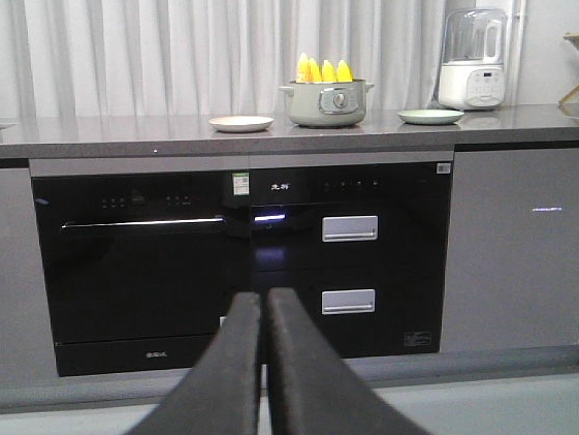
Measured from the camera, the closer of the white blender located at (474, 61) and the grey-green pot located at (326, 103) is the grey-green pot.
In camera coordinates, the spot at (460, 393) has a depth of 171 cm.
The scene depth at the spot at (394, 34) is 199 cm.
The greenish plate located at (431, 118) sits 156 cm from the camera.
